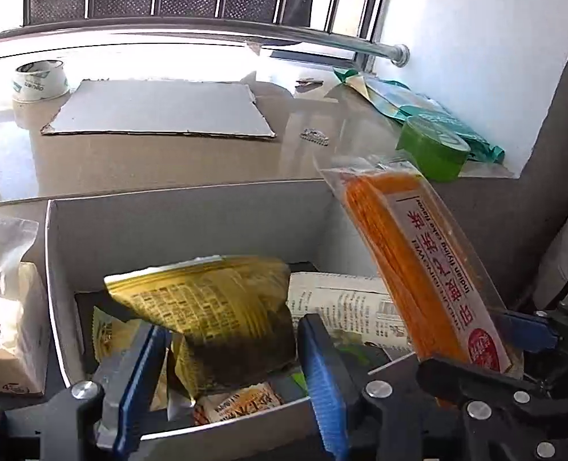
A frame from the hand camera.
Question: Need the closer of the crumpled yellow-green snack packet at <217, 310> and the spot at pixel <294, 162> to the camera.
A. the crumpled yellow-green snack packet at <217, 310>
B. the spot at pixel <294, 162>
Answer: A.

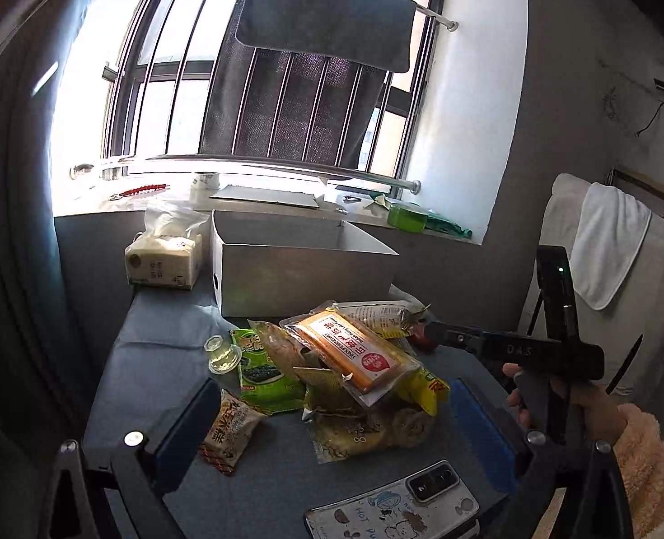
Question: Need the closer of the phone at <392, 523> and the white box at <297, 270> to the camera.
A. the white box
B. the phone
Answer: B.

